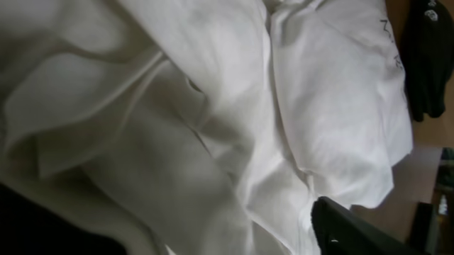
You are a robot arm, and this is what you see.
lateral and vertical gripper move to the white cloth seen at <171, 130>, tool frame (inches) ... left 0.9, up 1.2
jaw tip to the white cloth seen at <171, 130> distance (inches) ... 1.6
